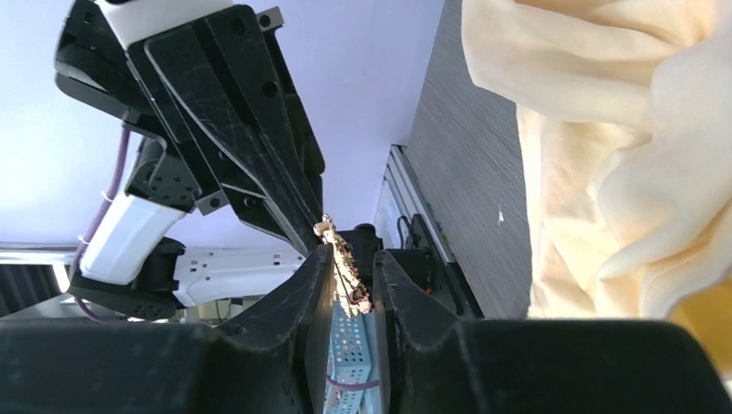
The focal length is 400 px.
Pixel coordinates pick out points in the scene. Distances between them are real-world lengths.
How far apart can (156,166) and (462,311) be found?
356mm

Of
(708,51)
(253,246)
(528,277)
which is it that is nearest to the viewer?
(708,51)

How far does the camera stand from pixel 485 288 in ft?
1.423

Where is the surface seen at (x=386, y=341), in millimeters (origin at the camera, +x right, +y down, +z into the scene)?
(4, 28, 83)

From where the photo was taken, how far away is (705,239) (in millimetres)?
130

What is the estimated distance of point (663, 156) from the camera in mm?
147

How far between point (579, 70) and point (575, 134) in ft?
0.189

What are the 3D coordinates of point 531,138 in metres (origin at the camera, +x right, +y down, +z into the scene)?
(0.147, -0.061, 0.357)

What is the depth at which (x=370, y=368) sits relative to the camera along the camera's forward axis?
0.818 metres

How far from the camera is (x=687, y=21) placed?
188 mm

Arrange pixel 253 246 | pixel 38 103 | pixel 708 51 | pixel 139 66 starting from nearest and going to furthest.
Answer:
pixel 708 51, pixel 139 66, pixel 38 103, pixel 253 246

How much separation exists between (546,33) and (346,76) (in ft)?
1.584

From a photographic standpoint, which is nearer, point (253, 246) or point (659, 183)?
point (659, 183)

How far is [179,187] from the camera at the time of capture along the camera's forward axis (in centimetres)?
32.4

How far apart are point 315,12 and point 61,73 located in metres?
0.452

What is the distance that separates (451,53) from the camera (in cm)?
54.3

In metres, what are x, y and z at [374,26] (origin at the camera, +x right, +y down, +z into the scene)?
(0.014, -0.293, 0.650)

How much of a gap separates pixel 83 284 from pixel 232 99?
14.54 inches

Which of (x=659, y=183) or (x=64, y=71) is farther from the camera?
(x=64, y=71)

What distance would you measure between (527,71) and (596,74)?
0.045 metres

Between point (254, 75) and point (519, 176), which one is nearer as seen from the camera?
point (254, 75)

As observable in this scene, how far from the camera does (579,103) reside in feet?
0.791

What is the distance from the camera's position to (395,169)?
76.0 cm
